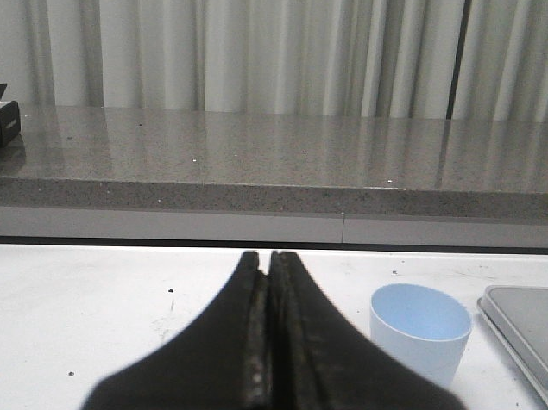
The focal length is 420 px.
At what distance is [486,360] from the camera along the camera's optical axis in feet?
1.329

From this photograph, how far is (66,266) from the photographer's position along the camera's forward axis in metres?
0.537

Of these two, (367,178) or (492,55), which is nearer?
(367,178)

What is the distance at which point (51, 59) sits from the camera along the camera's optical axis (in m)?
1.070

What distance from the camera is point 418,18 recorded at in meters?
1.082

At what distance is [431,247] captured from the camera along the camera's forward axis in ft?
2.039

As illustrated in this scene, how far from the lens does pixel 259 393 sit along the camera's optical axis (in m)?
0.063

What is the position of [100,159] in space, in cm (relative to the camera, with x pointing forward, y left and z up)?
(65.3, 26.7, 7.0)

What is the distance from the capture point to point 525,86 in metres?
1.178

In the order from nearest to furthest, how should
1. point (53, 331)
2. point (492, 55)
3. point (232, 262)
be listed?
1. point (53, 331)
2. point (232, 262)
3. point (492, 55)

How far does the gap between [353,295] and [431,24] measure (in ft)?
2.953

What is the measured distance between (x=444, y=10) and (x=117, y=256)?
100.2 cm

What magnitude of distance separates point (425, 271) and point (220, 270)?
266mm

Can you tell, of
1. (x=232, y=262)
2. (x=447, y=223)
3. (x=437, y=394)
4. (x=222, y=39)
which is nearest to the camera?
(x=437, y=394)

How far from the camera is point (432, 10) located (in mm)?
1095

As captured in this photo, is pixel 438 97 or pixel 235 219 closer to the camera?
pixel 235 219

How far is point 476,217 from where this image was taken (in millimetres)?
589

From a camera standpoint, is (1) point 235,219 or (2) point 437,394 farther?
(1) point 235,219

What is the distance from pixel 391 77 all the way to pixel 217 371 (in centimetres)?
120.0

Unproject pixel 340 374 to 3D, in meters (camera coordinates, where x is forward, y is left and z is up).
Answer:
(0.066, -0.010, -0.026)

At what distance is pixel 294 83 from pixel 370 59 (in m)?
0.209

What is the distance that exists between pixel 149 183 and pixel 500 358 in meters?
0.446

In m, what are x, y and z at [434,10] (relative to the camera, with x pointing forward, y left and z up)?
(1.091, -0.419, 0.508)
